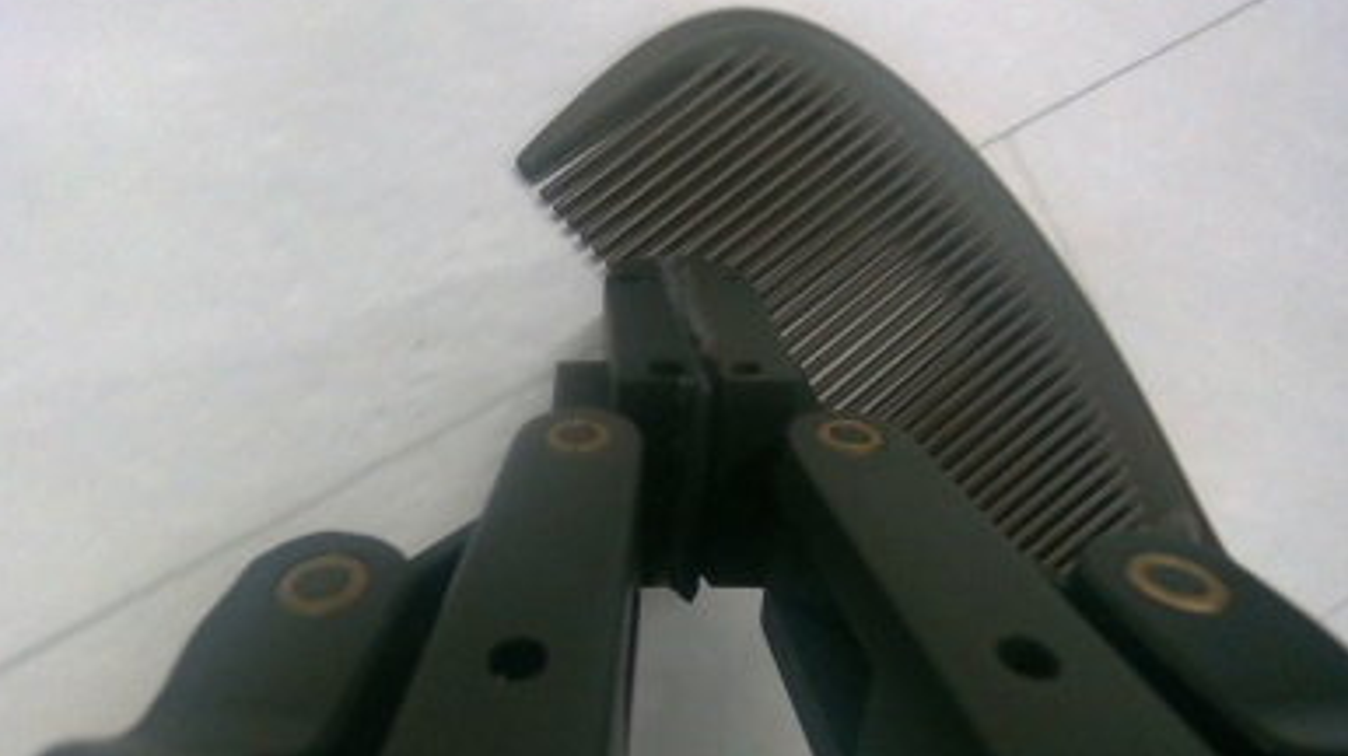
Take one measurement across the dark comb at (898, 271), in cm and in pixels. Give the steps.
Real span ≈ 9.9 cm
Edge pixels: (611, 73), (1173, 461)
Span in the image = √((1173 − 611)² + (461 − 73)²) = 683 px
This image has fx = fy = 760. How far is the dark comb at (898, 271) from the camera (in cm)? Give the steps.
Distance from the camera = focal length × real span / span in the image = 760 × 9.9 / 683 = 11.0 cm
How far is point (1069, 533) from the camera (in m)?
0.107
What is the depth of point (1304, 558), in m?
0.121
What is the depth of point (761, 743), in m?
0.108
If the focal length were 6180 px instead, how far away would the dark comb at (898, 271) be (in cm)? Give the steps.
Distance from the camera = focal length × real span / span in the image = 6180 × 9.9 / 683 = 89.6 cm
